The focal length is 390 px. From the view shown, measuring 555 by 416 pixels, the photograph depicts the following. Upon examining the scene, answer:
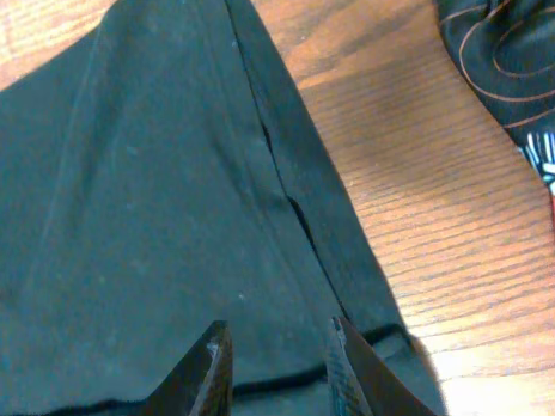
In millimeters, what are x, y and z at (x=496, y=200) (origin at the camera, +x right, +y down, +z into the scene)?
(106, -4, 187)

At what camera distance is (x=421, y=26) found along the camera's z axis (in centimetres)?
19.4

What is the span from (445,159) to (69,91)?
220 mm

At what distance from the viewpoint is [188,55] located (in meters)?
0.219

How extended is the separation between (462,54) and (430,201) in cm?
7.2

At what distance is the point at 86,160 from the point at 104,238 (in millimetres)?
48

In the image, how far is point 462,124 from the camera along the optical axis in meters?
0.190

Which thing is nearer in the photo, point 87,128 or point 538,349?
point 538,349

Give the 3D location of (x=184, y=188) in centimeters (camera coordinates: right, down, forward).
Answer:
(-5.3, -1.1, 22.1)

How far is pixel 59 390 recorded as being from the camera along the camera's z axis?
23.8 cm

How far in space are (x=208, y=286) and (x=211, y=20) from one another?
14.9 cm

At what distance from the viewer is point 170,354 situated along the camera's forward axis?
0.732ft

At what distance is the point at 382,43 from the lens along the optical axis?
19.8 cm

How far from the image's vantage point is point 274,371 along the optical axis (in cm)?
21.0

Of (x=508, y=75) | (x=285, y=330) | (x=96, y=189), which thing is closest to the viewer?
(x=508, y=75)

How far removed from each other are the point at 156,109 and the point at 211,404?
0.184m

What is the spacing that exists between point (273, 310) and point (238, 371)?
0.040 m

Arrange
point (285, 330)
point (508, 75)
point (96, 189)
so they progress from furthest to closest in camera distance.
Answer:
1. point (96, 189)
2. point (285, 330)
3. point (508, 75)

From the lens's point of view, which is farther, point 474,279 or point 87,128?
point 87,128

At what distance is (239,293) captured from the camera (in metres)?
0.214

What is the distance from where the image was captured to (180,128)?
8.69 inches

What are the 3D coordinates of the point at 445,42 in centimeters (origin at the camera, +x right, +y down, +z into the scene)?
(8.2, -8.1, 18.9)

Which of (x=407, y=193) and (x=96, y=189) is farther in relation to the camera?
(x=96, y=189)
